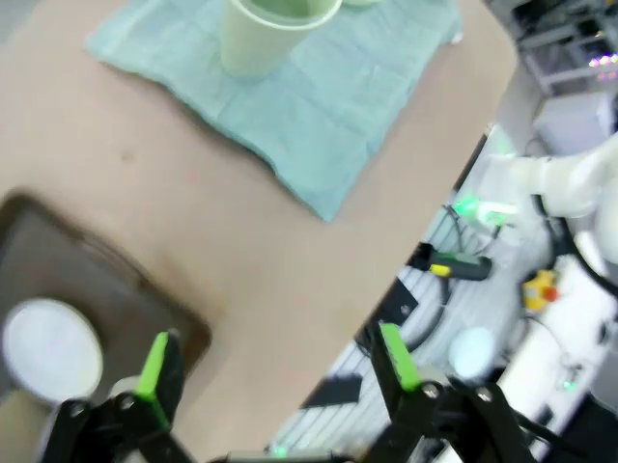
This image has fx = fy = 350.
More than 0.2 m between the camera and the surface at column 142, row 324?
Answer: Yes
Quick one: the surface at column 367, row 341 nearer the lens than the surface at column 443, row 50?
Answer: No
Need the closer of the surface at column 413, row 344 and the surface at column 208, row 21 to the camera.
Answer: surface at column 208, row 21
Now find how far the surface at column 367, row 341 is from the surface at column 208, row 21. (in metres)
Answer: 0.568
Measure the straight-line distance from the surface at column 336, row 211 to the surface at column 30, row 122. (in metres)
Answer: 0.381
How far does the surface at column 336, row 211 lie from the point of view of this shot? (in metres)
Answer: 0.420
Please estimate how far the surface at column 443, row 50 lies from the surface at column 142, row 324. (in metres)
Answer: 0.558
